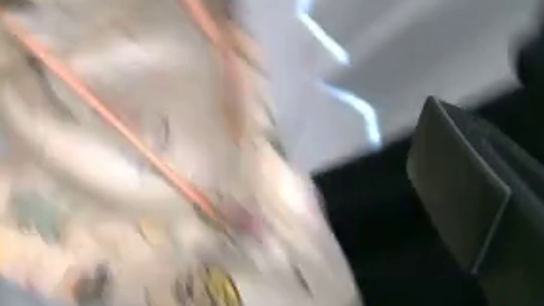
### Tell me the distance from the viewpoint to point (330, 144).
Around 1.48 meters

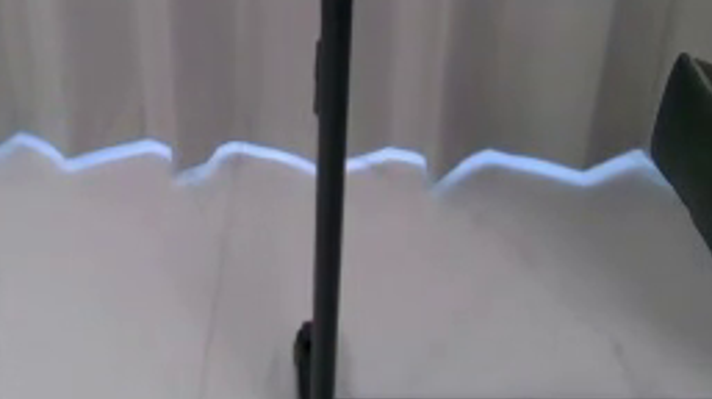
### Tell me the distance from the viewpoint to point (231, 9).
Around 1.36 meters

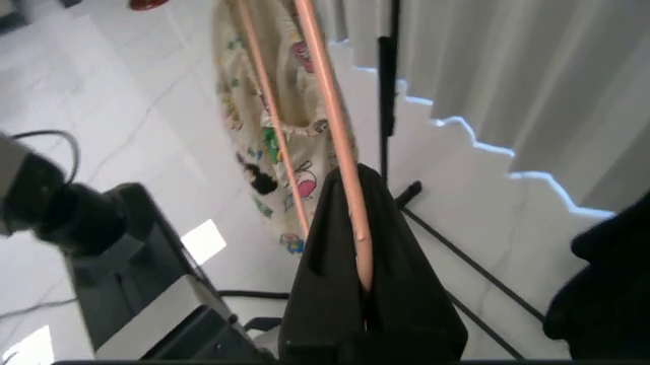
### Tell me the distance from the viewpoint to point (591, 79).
Around 0.97 meters

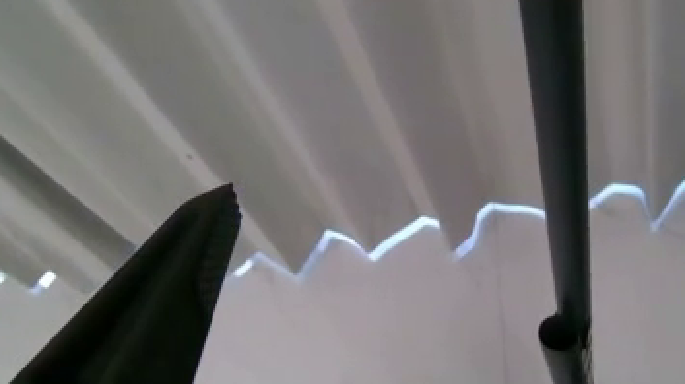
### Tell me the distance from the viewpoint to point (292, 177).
Around 1.25 meters

